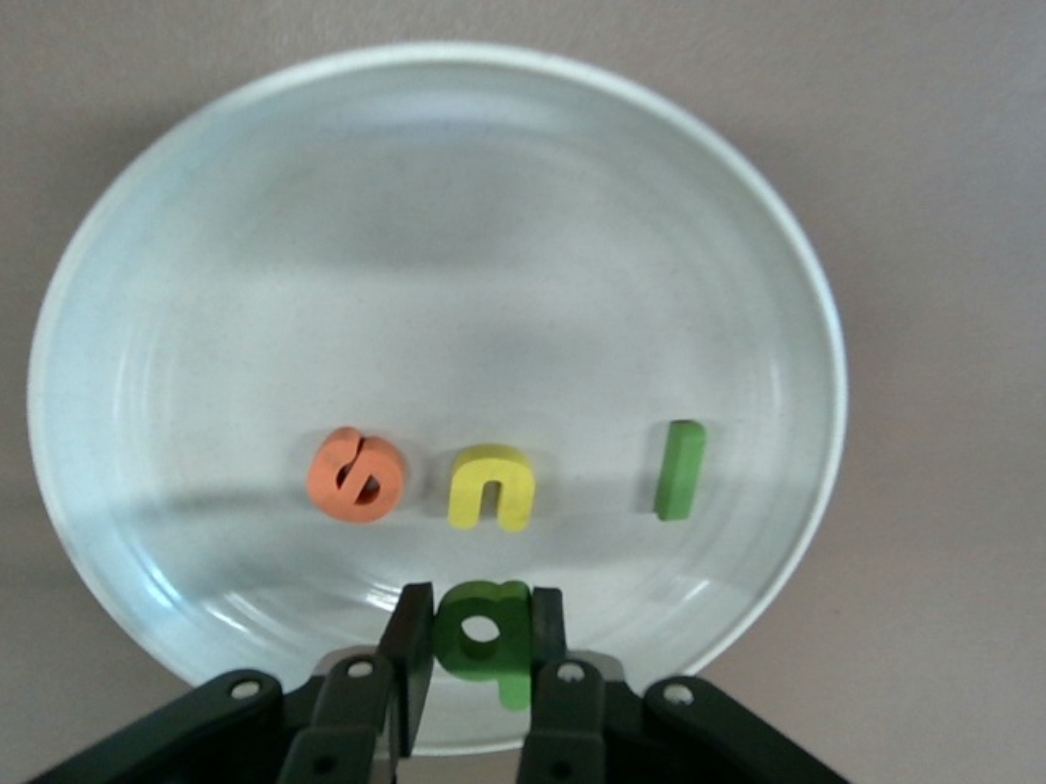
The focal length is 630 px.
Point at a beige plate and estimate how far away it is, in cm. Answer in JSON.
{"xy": [768, 294], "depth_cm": 15.9}
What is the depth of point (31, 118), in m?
0.14
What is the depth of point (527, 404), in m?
0.18
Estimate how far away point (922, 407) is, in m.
0.20
